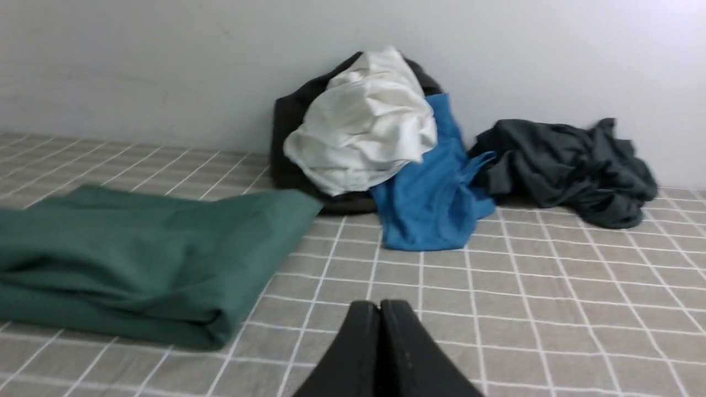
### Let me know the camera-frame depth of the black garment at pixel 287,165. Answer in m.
0.677

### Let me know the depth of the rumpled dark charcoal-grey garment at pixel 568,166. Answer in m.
0.674

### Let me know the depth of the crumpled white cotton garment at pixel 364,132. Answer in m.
0.637

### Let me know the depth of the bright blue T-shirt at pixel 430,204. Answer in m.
0.623

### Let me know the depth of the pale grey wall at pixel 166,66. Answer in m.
0.779

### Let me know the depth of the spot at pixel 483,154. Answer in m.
0.680

